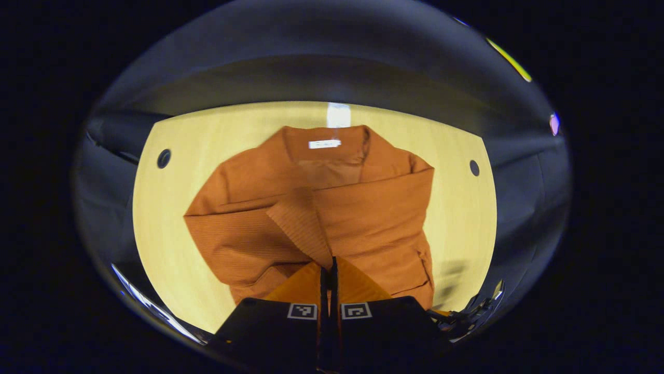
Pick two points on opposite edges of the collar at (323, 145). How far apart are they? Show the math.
Actual size ≈ 16.1 cm
Edges: (281, 145), (369, 145)
Size in the image = 369 − 281 = 88 px
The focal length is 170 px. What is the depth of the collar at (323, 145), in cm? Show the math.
Distance = focal length × actual size ÷ size in the image = 170 × 16.1 ÷ 88 = 31.1 cm
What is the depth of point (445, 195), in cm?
32.9
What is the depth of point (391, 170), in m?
0.300
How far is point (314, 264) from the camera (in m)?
0.124
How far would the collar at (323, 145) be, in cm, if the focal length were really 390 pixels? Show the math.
Distance = focal length × actual size ÷ size in the image = 390 × 16.1 ÷ 88 = 71.4 cm
